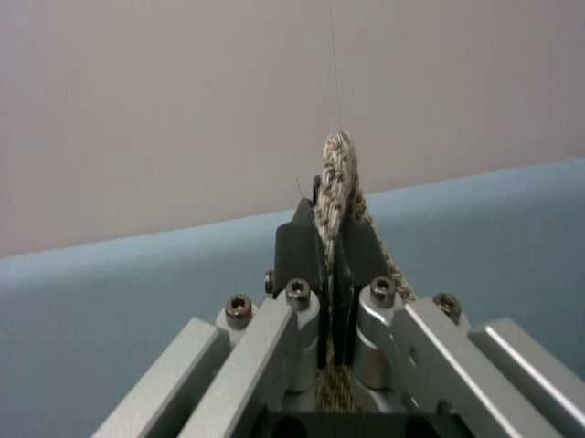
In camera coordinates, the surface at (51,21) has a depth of 61.1 cm.
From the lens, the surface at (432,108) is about 66.1 cm away.
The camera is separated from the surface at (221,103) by 65.0 cm.
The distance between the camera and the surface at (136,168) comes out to 66.7 cm.
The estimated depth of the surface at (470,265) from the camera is 58.4 cm.
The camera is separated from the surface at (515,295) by 59.8 cm.
